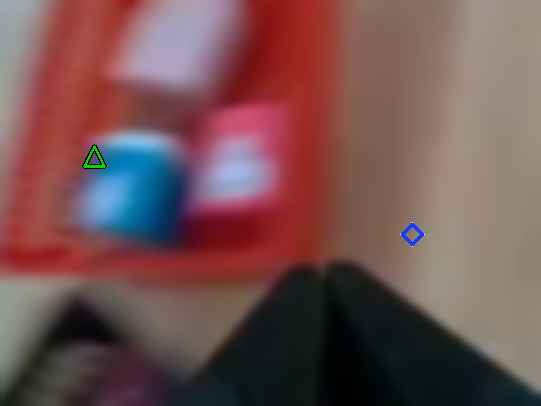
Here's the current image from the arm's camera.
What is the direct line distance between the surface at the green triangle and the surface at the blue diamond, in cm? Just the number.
12.4
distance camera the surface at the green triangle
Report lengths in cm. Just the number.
31.9
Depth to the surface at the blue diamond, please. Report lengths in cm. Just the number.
28.2
